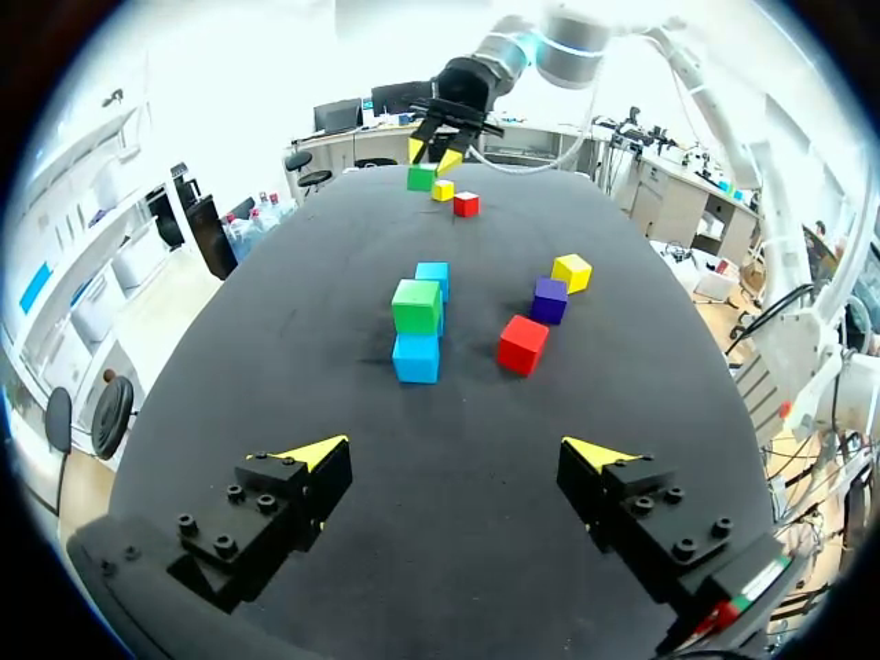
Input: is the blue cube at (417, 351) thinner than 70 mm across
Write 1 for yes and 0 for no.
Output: 1
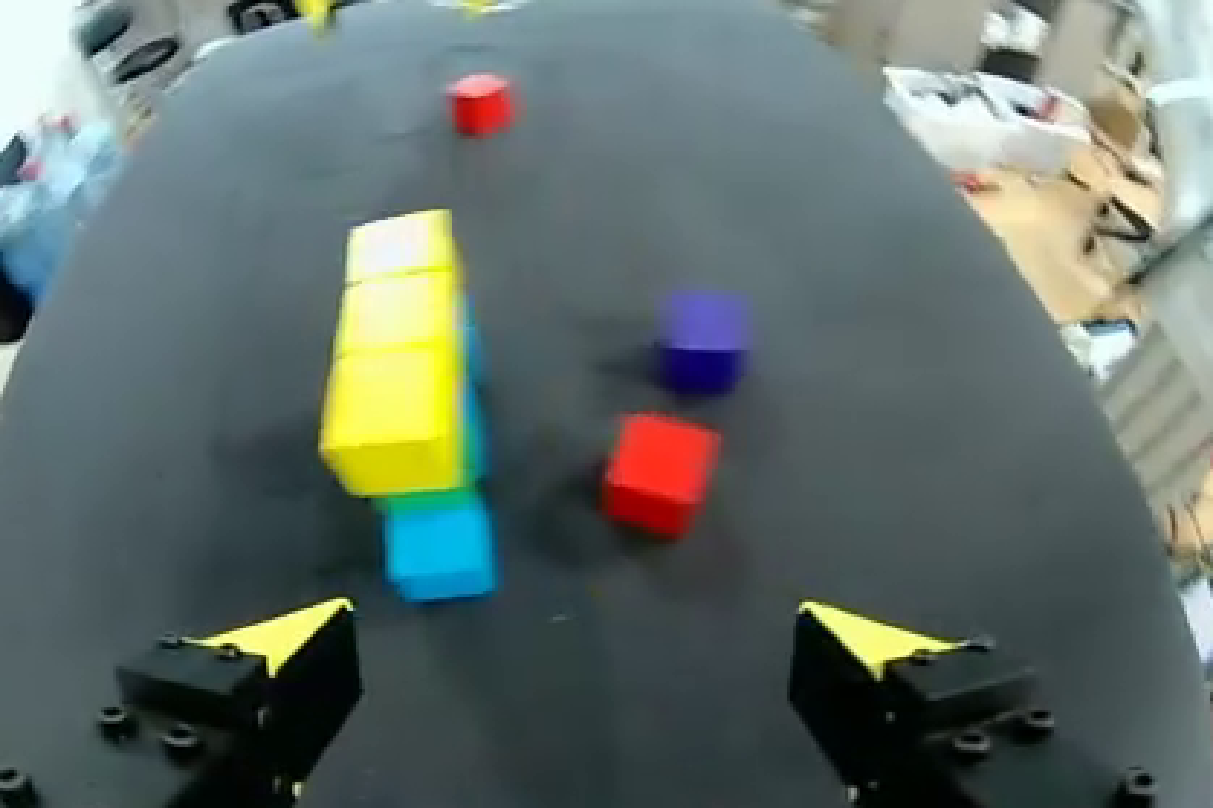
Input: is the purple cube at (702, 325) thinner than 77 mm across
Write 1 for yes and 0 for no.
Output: 1
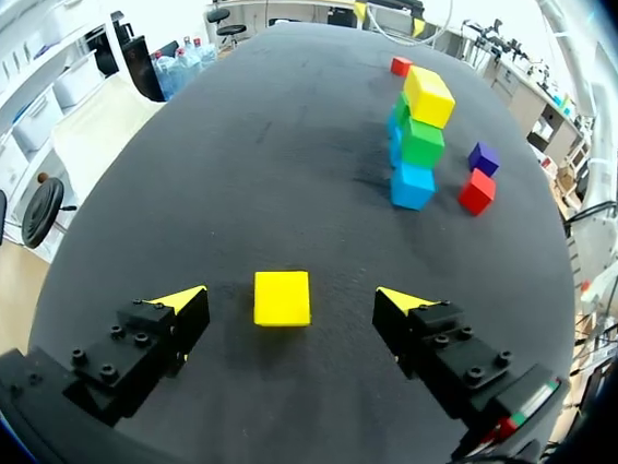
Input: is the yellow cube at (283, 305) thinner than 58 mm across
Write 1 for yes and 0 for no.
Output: 1
